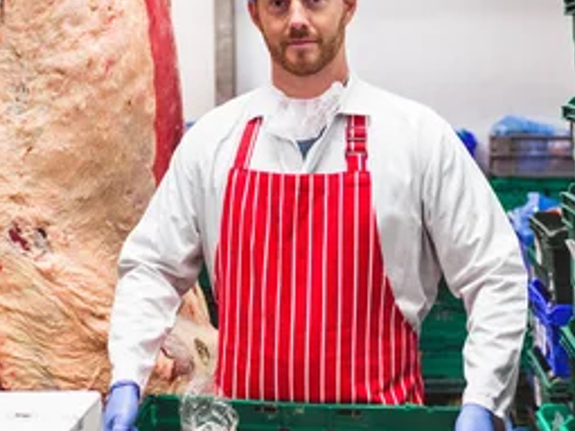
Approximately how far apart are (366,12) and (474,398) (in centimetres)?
499

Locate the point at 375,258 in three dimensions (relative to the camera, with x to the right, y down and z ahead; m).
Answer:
(0.21, 0.10, 2.29)

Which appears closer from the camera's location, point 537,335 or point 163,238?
point 163,238

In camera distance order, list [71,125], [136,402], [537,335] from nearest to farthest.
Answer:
[136,402] → [71,125] → [537,335]

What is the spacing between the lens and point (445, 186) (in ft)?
7.56

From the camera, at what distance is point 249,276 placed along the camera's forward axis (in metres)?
2.31

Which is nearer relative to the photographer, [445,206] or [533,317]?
[445,206]

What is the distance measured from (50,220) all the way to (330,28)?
2.99 ft

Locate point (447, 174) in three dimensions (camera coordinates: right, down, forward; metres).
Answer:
(0.38, -0.10, 2.31)

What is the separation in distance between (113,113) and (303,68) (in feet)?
2.12

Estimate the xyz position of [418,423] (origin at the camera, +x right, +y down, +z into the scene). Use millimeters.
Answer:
(275, 436, 2047)

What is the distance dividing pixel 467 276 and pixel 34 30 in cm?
129

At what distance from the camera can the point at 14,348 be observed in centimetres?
257

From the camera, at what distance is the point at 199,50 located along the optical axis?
271 inches

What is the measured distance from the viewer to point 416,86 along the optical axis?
6.79 metres

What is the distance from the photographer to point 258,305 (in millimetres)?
2308

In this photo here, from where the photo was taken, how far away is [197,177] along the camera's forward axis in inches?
95.5

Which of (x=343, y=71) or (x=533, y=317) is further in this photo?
(x=533, y=317)

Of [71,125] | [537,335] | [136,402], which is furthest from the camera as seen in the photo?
[537,335]

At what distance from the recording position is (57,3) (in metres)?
2.61

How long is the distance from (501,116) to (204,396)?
509 centimetres

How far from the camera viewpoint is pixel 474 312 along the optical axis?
2.25 meters

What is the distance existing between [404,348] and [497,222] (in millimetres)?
374
